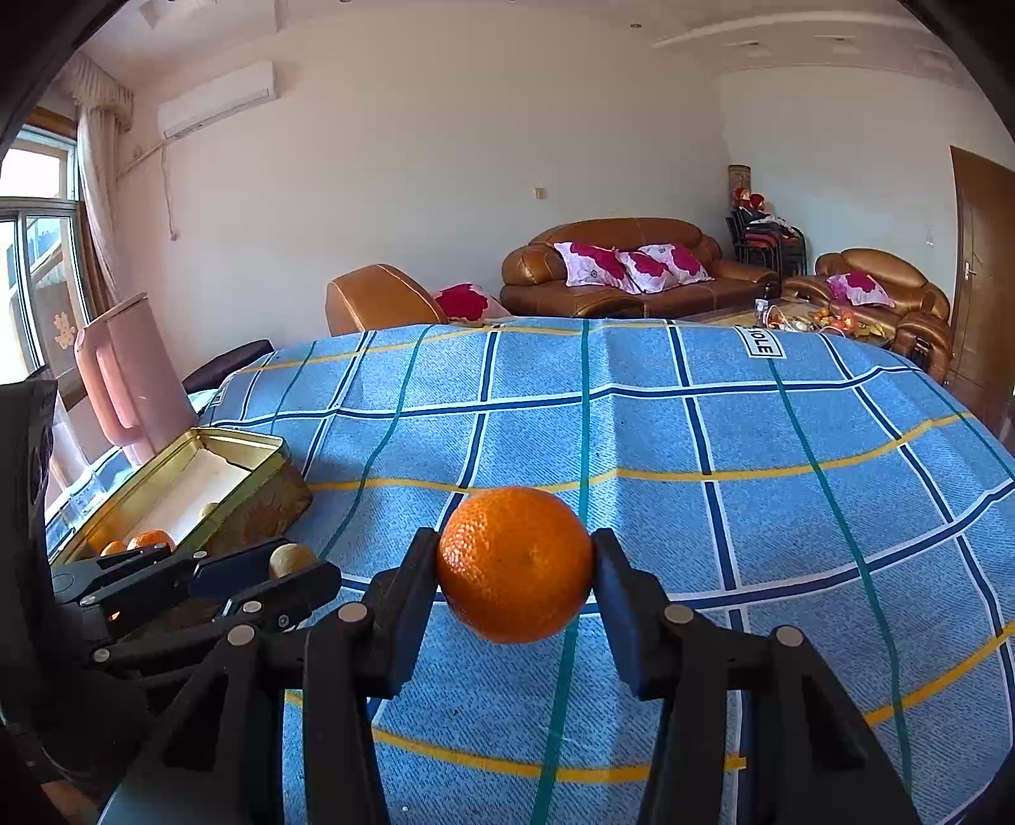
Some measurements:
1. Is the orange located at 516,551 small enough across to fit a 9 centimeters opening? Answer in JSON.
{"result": true}
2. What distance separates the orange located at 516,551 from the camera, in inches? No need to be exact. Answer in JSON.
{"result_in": 4}
